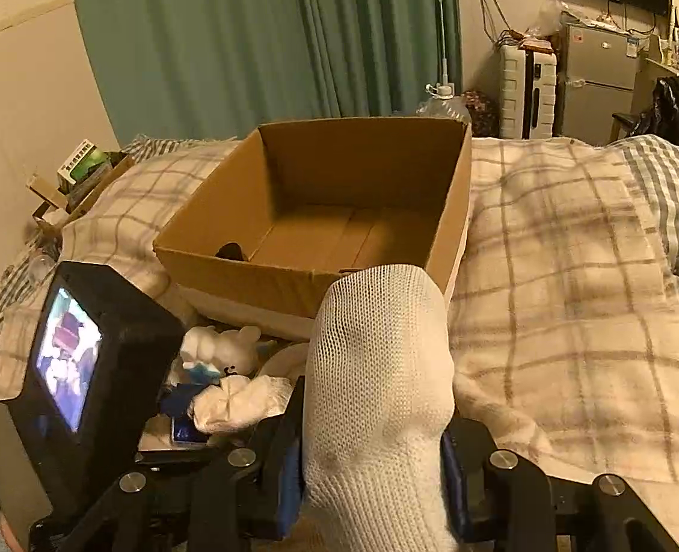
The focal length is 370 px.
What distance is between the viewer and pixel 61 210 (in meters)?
0.519

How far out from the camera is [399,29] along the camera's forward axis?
1.845 meters

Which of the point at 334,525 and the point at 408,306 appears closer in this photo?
the point at 334,525

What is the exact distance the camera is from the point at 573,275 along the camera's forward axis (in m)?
0.246

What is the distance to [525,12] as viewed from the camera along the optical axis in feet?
4.901

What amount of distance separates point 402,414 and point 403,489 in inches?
0.71

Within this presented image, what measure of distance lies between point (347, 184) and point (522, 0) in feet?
6.721

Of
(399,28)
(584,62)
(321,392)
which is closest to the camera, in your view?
(321,392)

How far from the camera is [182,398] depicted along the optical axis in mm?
244

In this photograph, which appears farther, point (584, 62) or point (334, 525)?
point (584, 62)

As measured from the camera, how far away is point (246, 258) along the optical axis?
0.374 meters

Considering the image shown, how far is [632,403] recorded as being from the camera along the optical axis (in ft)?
0.479

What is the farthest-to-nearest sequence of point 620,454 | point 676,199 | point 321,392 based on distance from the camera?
point 676,199, point 620,454, point 321,392

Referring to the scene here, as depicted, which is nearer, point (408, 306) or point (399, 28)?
point (408, 306)

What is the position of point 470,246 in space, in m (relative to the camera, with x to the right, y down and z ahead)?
(0.121, -0.028, 0.328)

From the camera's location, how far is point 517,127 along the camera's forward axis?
1637mm

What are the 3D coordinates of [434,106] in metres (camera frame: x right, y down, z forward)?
(0.418, -0.778, 1.530)

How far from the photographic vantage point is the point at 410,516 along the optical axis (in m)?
0.067

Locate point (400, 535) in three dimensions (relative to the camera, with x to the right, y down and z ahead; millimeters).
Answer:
(12, 55, 65)

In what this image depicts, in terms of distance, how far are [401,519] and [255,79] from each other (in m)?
1.849

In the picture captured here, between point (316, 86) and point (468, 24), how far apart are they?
3.376ft

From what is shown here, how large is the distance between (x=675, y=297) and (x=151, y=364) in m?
0.310

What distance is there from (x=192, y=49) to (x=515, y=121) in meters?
1.528
